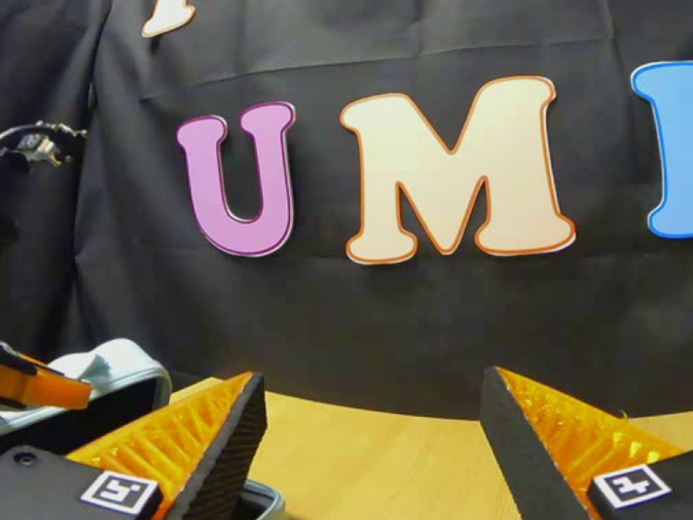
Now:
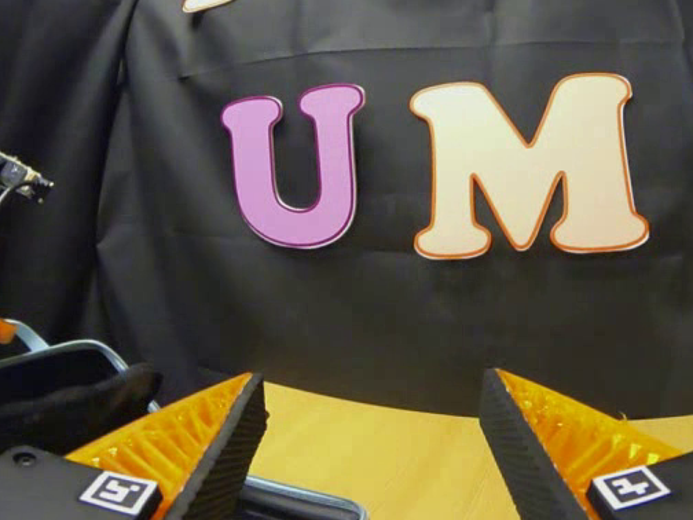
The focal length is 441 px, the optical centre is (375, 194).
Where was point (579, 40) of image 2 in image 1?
[505, 44]
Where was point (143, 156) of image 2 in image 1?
[113, 174]
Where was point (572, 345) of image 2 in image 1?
[507, 346]
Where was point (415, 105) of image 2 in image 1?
[345, 118]
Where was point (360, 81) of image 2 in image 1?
[293, 98]
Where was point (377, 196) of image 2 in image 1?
[314, 206]
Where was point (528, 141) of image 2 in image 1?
[451, 147]
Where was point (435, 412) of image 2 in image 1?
[385, 411]
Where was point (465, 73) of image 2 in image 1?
[393, 84]
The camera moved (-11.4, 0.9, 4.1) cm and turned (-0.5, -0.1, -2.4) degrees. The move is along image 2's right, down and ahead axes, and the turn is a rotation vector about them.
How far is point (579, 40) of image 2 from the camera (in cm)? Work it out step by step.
In image 1: (505, 44)
Lens distortion: too large to triangulate
Depth by eye: about 65.8 cm
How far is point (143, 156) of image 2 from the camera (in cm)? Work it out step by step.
In image 1: (113, 174)
Lens distortion: too large to triangulate
Depth by eye: about 94.4 cm
